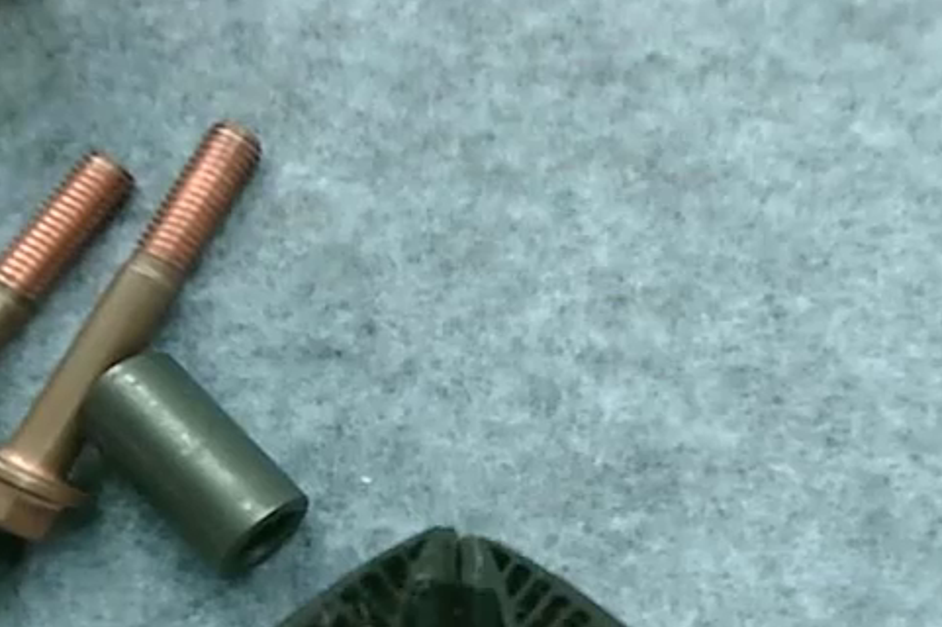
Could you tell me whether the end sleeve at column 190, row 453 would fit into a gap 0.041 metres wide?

yes

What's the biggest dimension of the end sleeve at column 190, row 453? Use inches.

1.5 inches

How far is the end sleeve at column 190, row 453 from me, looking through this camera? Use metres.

0.133 metres

